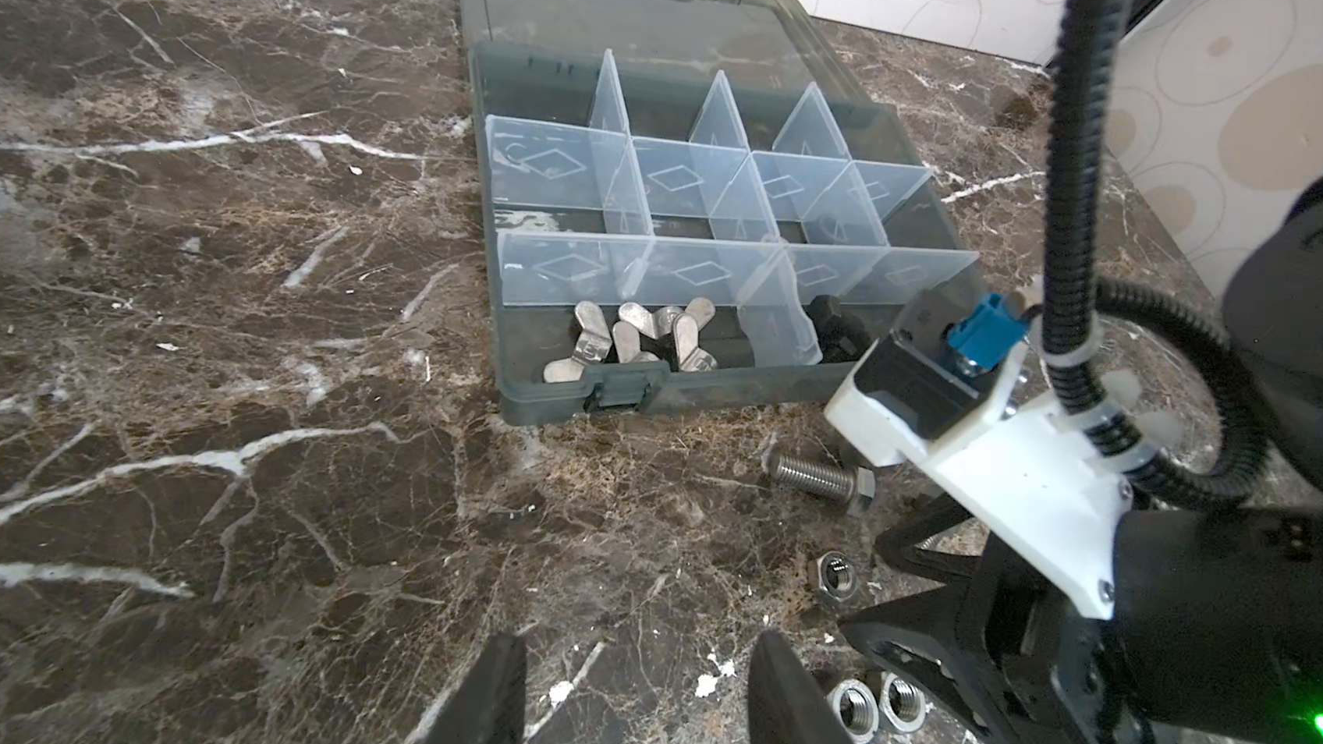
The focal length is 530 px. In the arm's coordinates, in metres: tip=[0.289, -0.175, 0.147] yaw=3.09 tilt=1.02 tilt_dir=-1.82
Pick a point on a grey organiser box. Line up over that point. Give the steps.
Grey organiser box: pixel (696, 162)
Where the gripper would land: (531, 675)
Error right in the image ≈ 0.063 m
Error up in the image ≈ 0.238 m
Image right, in the arm's axes = (cos(yaw), sin(yaw)) = (cos(3.09), sin(3.09)) = (-0.999, 0.052)
Image up, in the arm's axes = (-sin(yaw), cos(yaw)) = (-0.052, -0.999)
Move = error right × image right + error up × image up = 0.063 × (-0.999, 0.052) + 0.238 × (-0.052, -0.999) = (-0.075, -0.234) m
Goal = tip + move = (0.289, -0.175) + (-0.075, -0.234) = (0.214, -0.409) m
Distance to move = √((-0.075)² + (-0.234)²) = 0.246 m
Lined up to begin with (within 0.02 m)? 0.246 ≥ 0.02, so no
